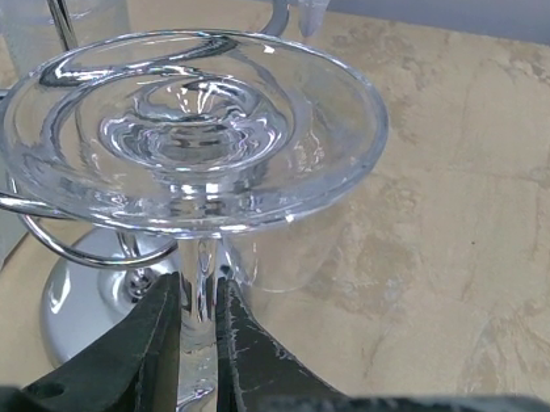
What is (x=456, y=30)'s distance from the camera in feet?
2.050

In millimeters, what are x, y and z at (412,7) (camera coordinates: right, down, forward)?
(162, -236, 622)

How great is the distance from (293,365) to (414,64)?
0.531m

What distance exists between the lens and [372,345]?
1.161 feet

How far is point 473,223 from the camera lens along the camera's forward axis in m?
0.428

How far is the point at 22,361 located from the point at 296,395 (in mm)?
317

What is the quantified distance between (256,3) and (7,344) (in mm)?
485

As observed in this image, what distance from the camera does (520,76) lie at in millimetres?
560

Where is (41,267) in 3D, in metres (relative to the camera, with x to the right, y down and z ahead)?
(-0.178, 0.047, 0.374)

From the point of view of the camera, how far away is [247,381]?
0.253ft

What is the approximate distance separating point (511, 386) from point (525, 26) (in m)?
0.439

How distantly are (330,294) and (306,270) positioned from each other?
26 millimetres

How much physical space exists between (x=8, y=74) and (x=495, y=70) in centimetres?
52.0

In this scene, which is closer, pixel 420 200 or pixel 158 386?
pixel 158 386

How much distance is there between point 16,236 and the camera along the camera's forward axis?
377 mm

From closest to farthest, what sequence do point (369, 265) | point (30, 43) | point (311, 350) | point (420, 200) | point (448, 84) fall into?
point (30, 43) < point (311, 350) < point (369, 265) < point (420, 200) < point (448, 84)

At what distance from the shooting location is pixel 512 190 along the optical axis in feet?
1.487

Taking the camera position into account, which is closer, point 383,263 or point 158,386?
point 158,386

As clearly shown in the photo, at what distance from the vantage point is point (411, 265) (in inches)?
15.67

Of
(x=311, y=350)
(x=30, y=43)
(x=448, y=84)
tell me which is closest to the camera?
(x=30, y=43)

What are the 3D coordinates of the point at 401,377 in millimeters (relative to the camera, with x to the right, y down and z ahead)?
(81, 112, 341)

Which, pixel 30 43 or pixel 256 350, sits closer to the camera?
pixel 256 350

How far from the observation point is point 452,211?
43.5cm
